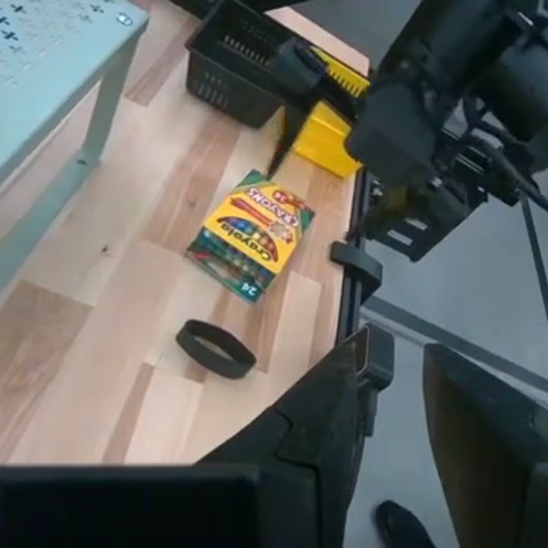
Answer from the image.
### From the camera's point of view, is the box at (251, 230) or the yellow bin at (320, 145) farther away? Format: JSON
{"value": "yellow bin"}

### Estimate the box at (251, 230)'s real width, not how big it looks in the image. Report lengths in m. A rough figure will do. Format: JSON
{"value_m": 0.07}

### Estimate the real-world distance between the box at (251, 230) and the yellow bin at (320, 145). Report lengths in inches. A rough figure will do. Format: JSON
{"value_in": 7}

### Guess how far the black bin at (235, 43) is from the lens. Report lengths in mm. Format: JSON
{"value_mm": 608}

